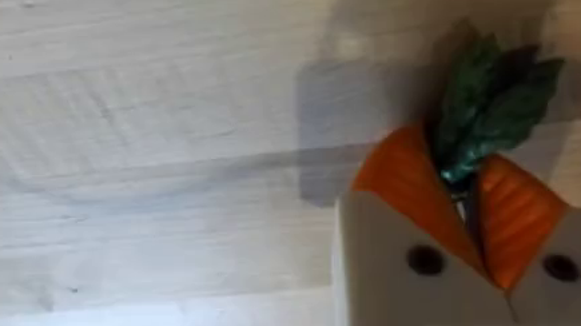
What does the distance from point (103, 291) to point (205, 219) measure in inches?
2.46

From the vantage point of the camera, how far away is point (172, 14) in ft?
0.503

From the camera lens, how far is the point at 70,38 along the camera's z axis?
15.9 cm

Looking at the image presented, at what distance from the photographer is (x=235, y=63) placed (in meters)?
0.162

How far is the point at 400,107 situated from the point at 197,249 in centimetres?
10.7

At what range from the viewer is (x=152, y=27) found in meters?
0.156

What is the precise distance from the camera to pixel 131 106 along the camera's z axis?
17.3cm

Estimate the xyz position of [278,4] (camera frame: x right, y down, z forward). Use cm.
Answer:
(-0.4, -4.9, 15.1)

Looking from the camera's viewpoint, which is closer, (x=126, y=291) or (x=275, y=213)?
(x=275, y=213)

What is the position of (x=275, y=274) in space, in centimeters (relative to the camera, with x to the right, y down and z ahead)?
(-0.6, 4.9, 21.7)

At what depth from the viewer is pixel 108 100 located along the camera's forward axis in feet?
0.565

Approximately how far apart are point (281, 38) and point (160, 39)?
1.51 inches

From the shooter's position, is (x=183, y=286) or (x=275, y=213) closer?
(x=275, y=213)

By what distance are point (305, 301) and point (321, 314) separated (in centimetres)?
1.2

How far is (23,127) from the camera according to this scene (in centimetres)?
17.8

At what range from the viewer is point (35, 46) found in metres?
0.161

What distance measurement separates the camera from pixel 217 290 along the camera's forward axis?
22.2 cm

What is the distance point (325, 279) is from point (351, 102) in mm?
88

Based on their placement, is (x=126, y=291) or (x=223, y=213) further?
(x=126, y=291)

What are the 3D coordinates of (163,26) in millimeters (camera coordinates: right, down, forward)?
(-40, -43, 156)

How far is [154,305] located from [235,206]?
0.068 meters
